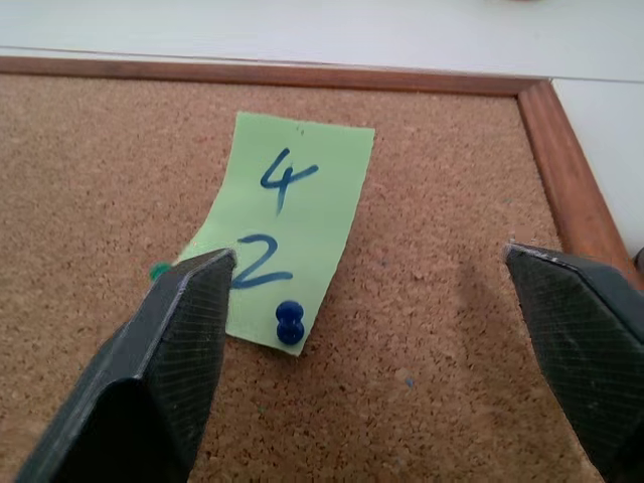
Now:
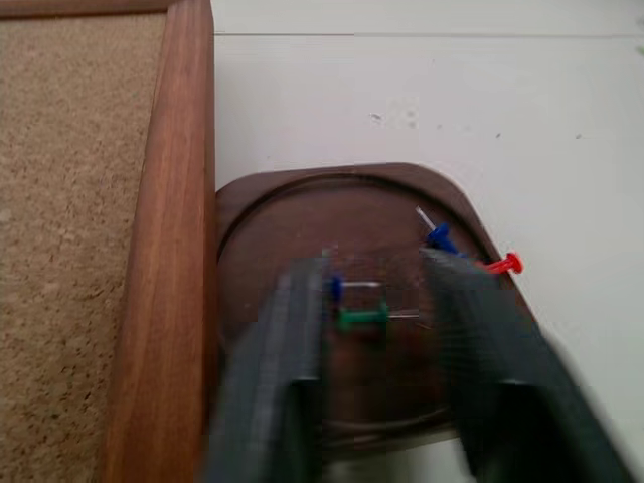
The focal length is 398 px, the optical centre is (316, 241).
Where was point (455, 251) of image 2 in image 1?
out of view
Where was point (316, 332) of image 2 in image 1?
on the gripper
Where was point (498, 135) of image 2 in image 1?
out of view
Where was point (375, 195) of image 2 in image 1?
out of view
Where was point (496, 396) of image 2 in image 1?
on the gripper
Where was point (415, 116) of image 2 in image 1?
out of view
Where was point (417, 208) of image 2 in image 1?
out of view
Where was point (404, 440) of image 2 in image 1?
out of view
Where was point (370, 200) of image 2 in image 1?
out of view
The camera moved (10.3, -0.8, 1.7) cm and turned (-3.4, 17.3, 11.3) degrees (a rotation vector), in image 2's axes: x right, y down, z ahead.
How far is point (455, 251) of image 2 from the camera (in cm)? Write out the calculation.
In image 1: out of view, so can't triangulate
Depth ≈ 12.3 cm
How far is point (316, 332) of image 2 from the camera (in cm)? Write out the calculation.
In image 1: it moves with the camera, so can't triangulate
Depth ≈ 6.1 cm
